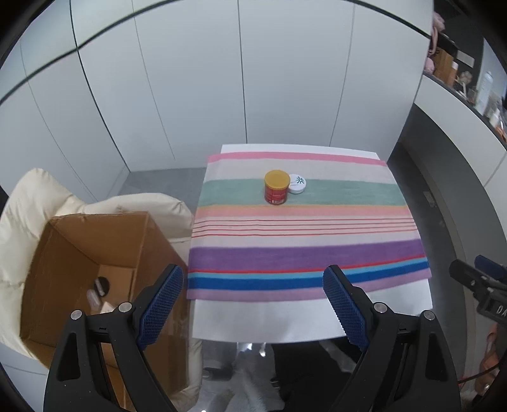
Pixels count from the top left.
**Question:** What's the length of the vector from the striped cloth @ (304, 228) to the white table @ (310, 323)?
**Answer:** 19.8 centimeters

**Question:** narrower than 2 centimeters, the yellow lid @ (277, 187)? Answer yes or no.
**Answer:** No

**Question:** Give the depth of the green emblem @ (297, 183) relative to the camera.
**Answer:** 45.8 centimeters

